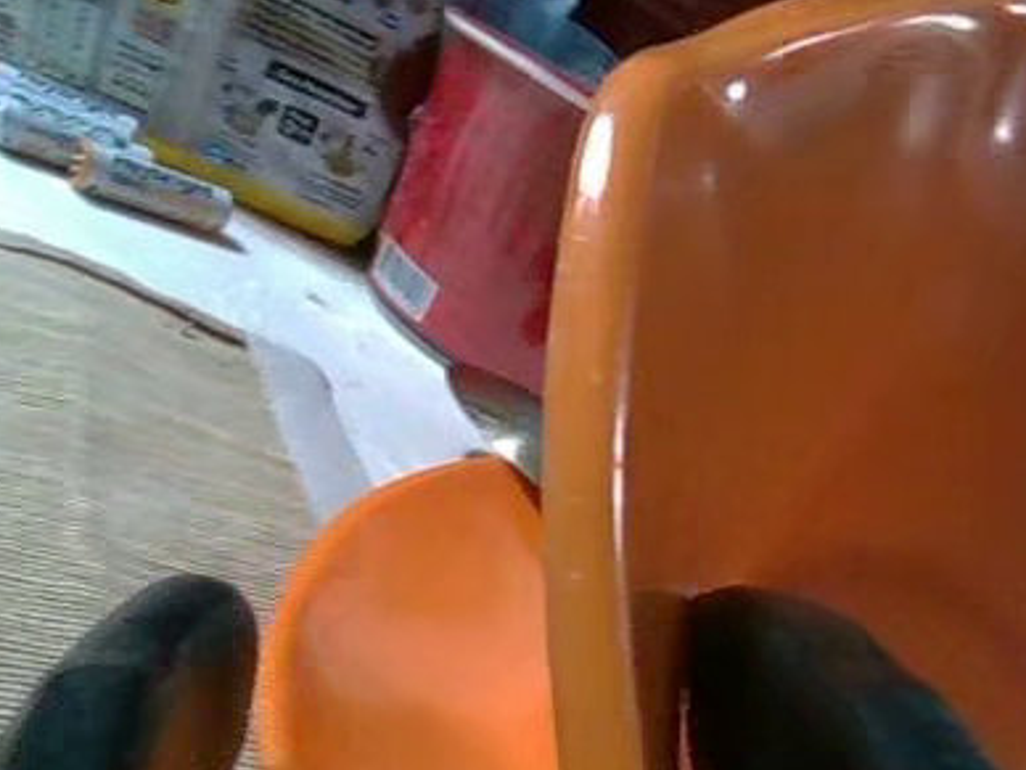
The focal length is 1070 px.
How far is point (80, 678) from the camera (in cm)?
7.9
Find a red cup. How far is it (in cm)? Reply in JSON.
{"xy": [461, 268], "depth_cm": 31.9}
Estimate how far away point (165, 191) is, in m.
0.307
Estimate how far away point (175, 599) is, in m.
0.099
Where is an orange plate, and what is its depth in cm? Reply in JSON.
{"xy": [403, 684], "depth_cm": 15.2}
